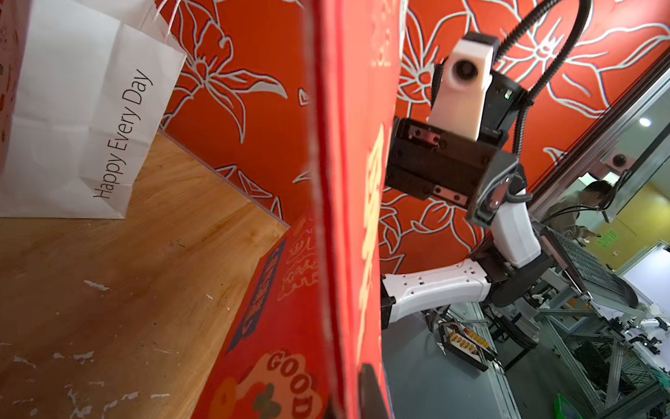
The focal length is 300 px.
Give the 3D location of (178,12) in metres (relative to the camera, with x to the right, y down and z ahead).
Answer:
(-0.366, -0.437, 0.744)

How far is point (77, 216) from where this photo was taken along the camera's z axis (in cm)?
46.3

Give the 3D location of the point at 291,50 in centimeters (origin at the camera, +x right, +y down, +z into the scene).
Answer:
(-9.8, -34.8, 71.7)

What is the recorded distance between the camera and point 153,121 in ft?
1.448

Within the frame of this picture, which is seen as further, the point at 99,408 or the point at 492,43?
the point at 99,408

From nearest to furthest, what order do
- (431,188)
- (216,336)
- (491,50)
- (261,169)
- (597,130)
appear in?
1. (491,50)
2. (431,188)
3. (216,336)
4. (597,130)
5. (261,169)

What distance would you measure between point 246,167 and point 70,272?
0.480 metres

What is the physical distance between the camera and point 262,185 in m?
0.849

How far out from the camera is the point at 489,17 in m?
0.609

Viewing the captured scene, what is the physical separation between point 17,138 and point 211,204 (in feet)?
1.059

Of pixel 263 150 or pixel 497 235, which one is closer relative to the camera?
pixel 497 235

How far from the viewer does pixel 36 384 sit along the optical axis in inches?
12.34

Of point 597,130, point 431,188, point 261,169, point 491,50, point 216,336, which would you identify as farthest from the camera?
point 261,169

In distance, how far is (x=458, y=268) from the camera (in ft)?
1.783

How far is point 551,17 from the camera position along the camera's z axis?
0.585m

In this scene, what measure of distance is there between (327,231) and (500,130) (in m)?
0.331

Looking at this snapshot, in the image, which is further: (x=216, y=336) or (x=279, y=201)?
(x=279, y=201)

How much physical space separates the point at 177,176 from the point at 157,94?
0.904 ft

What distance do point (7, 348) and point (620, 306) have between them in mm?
1021

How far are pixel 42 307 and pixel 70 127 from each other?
19.6cm

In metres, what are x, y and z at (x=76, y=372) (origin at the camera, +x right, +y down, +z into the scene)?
(-0.266, 0.157, 0.337)

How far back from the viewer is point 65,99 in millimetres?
369

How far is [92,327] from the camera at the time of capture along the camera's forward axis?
376 millimetres
